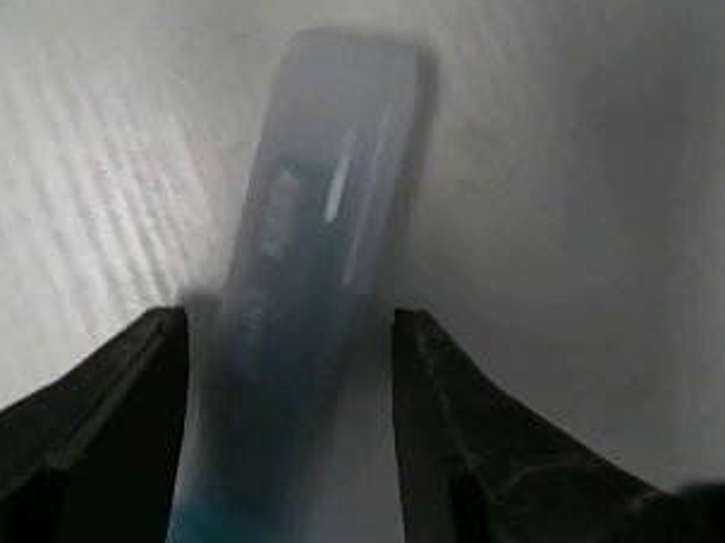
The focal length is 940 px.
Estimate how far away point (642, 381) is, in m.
0.149
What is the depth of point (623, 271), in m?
0.148
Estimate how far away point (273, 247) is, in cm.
14.2
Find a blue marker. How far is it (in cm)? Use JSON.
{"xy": [340, 116], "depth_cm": 14.2}
